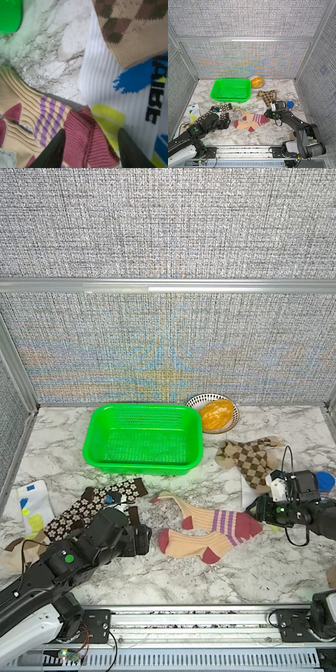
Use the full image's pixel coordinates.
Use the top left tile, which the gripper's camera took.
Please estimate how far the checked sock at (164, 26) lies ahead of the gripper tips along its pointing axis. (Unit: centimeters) 2.7
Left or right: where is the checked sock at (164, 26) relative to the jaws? right
